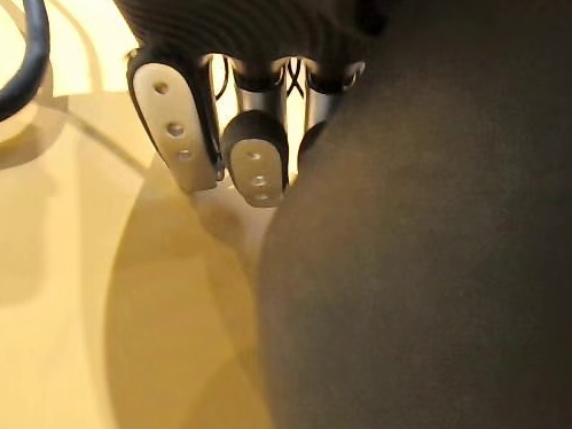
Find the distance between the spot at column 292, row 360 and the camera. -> About 7.5 centimetres from the camera.
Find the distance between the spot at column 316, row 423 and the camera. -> About 7.0 centimetres from the camera.
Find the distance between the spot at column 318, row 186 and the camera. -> About 7.4 centimetres from the camera.
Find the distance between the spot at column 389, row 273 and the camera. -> About 5.7 centimetres from the camera.
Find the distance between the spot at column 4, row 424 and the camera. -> About 7.9 centimetres from the camera.
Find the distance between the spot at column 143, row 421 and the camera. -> About 8.8 centimetres from the camera.
